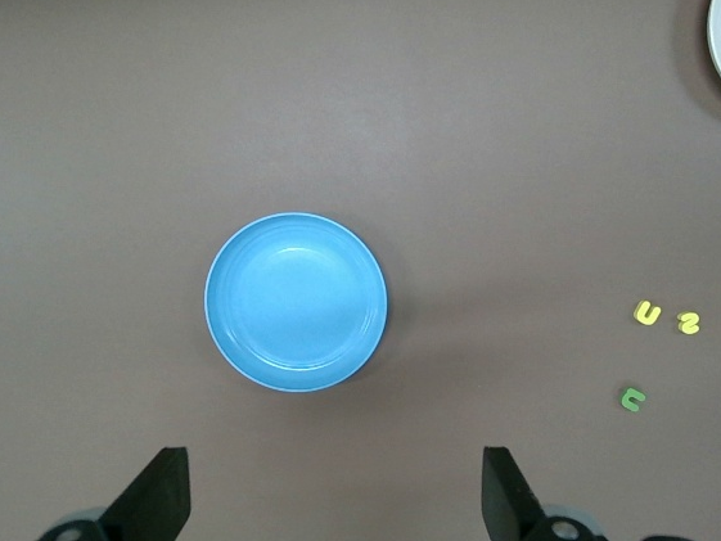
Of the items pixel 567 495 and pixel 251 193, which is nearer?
pixel 251 193

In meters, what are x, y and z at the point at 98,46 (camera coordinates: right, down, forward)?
(-0.279, -0.238, 0.530)

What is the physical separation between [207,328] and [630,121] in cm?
51.9

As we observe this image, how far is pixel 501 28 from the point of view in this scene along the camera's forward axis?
0.519m

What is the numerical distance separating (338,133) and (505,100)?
0.182 m

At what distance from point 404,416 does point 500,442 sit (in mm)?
118

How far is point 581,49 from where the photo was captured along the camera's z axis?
52.0cm

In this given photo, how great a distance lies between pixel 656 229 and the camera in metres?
0.543

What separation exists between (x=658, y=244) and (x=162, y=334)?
22.35 inches

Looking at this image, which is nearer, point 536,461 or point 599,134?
point 599,134

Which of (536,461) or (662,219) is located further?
(536,461)

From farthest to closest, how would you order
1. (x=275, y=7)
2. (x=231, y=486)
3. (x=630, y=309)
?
(x=231, y=486)
(x=630, y=309)
(x=275, y=7)

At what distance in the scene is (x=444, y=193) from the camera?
543 millimetres

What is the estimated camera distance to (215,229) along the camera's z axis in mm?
553

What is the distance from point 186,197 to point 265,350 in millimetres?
190

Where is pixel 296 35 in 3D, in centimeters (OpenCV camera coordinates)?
(-6.8, -24.9, 52.5)

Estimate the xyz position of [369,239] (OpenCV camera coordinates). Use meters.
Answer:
(0.010, -0.034, 0.551)

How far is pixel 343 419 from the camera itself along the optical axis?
1.900 feet

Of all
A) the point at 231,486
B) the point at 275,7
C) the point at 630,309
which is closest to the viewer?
the point at 275,7

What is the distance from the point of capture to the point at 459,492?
0.588 metres

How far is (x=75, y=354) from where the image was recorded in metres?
0.575

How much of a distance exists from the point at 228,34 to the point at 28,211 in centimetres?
29.5

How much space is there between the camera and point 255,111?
53.6 cm
